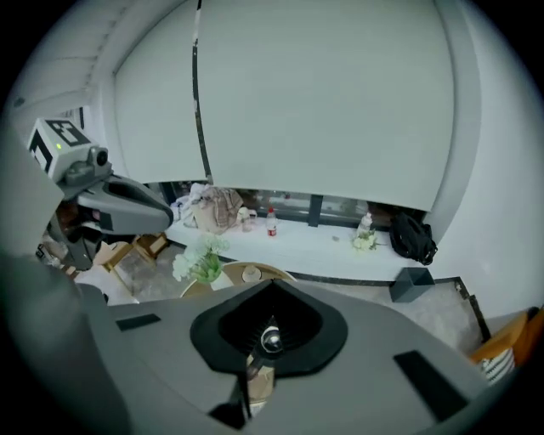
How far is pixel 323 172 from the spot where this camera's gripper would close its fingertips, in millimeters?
763

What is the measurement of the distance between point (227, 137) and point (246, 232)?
689mm

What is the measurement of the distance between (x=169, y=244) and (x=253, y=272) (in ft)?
4.431

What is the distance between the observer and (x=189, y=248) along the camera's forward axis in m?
0.309

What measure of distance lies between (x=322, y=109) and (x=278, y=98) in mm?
249

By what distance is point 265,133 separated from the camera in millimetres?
691

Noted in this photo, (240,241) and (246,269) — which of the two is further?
(240,241)

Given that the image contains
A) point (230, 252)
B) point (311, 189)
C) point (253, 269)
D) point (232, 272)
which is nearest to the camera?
point (253, 269)

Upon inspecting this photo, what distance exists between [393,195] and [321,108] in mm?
706

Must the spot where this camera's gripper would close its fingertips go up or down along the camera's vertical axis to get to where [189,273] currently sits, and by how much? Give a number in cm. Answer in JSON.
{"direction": "down", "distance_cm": 11.0}

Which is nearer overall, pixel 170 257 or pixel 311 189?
pixel 311 189

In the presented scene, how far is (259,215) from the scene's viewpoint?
1108 millimetres

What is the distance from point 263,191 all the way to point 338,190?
69.6cm

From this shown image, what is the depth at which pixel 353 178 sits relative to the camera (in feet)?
2.297

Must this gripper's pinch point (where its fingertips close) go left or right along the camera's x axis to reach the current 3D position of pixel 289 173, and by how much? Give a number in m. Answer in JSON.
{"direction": "right", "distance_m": 0.103}

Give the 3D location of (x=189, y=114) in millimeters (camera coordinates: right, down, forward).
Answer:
(-620, -747, 696)

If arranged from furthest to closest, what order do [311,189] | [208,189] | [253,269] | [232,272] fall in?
1. [208,189]
2. [311,189]
3. [232,272]
4. [253,269]

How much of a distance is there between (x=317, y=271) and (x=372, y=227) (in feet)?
2.004

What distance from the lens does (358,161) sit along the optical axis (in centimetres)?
64.2

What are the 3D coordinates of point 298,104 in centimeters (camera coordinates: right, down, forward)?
(13.4, -60.4, 56.6)

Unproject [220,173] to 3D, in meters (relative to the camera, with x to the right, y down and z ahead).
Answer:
(-0.406, -0.317, 0.905)

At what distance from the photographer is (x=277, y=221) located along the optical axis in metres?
1.068

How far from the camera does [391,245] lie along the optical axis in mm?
777

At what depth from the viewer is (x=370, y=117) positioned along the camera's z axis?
499 millimetres

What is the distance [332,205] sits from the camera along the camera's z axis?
3.845ft

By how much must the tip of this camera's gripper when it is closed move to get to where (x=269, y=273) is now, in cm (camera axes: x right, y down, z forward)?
(-1.9, 24.3, 51.0)

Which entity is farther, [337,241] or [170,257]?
[170,257]
